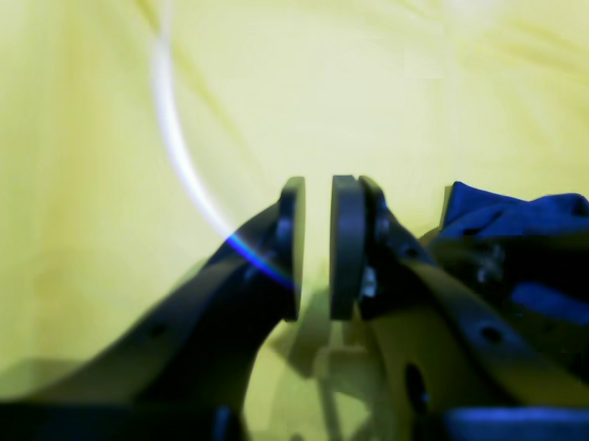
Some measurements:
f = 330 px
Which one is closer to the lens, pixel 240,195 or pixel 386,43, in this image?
Comparing pixel 240,195 with pixel 386,43, the nearer to the camera is pixel 240,195.
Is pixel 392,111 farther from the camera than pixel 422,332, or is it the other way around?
Of pixel 392,111 and pixel 422,332, the one sitting further away is pixel 392,111.
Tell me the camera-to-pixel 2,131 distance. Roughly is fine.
Pixel 2,131 has a depth from the camera of 0.19 m.
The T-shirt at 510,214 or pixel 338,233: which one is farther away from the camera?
Of the T-shirt at 510,214 and pixel 338,233, the one sitting further away is the T-shirt at 510,214.
